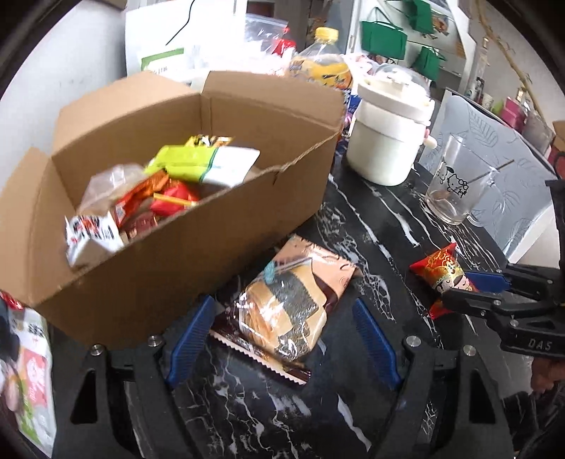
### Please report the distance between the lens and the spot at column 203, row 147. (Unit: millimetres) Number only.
209

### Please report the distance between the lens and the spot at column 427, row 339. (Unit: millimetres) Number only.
135

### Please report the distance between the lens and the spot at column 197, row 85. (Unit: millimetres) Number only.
324

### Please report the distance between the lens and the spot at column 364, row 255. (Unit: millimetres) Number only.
189

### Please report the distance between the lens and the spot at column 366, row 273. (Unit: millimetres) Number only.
175

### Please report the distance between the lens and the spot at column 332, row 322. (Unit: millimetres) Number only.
145

